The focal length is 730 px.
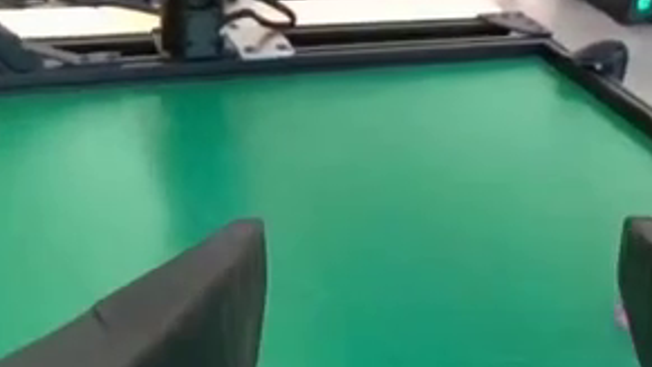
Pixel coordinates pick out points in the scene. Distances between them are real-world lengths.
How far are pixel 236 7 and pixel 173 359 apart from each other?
2.129 ft

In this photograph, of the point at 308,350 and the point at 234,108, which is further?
the point at 234,108

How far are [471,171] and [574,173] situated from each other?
3.44 inches

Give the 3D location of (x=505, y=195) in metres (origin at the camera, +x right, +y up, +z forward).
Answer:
(0.137, -0.009, 0.545)

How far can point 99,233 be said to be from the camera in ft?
1.54

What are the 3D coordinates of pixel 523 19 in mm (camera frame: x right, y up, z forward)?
(228, 190, 811)

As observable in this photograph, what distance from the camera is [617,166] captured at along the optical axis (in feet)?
1.95

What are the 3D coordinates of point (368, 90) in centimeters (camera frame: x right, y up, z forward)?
(4.1, 8.7, 67.2)

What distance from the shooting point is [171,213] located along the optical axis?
1.621 feet

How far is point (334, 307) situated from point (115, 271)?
0.13 meters

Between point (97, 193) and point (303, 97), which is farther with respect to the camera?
point (303, 97)

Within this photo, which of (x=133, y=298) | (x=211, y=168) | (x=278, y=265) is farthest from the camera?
(x=211, y=168)

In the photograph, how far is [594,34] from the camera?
10.437ft

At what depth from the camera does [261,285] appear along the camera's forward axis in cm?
10.2

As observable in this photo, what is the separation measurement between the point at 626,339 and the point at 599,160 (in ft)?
0.70

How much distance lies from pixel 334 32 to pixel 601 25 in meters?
2.94

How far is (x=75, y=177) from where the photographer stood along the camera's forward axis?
0.52 m

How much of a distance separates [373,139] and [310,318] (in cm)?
21.3

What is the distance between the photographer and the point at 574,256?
0.49m

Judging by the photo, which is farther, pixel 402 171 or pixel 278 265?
pixel 402 171

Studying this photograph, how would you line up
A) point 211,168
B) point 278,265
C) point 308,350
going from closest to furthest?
point 308,350
point 278,265
point 211,168

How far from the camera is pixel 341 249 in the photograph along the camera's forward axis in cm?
47.6

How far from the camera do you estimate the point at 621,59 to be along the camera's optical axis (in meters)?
0.73
